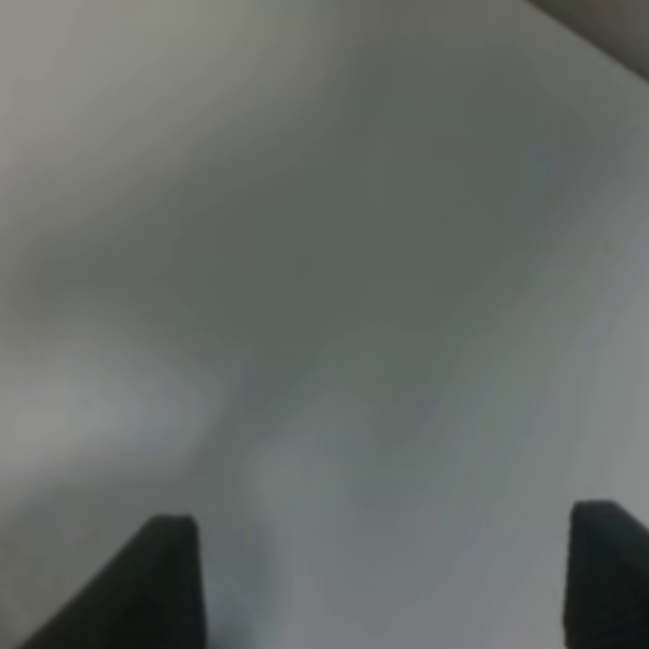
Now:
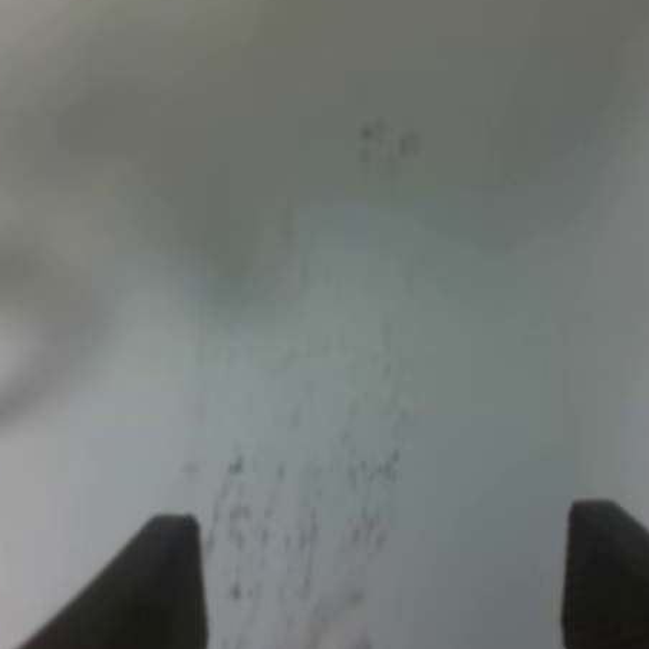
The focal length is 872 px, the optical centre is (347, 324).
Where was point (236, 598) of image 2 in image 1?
out of view
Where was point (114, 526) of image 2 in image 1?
out of view
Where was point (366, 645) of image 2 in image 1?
out of view
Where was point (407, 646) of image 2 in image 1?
out of view
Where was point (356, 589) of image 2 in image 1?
out of view
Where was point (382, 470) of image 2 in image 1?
out of view
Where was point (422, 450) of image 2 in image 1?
out of view
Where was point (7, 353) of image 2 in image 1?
out of view
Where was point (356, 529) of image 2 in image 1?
out of view
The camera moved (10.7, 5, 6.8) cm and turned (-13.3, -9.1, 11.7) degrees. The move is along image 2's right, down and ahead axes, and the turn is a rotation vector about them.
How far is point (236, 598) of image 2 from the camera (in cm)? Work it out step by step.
Same point in image 1: out of view, so can't triangulate
Depth: about 20.4 cm
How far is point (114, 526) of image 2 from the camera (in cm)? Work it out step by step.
Same point in image 1: out of view, so can't triangulate
Depth: about 19.0 cm
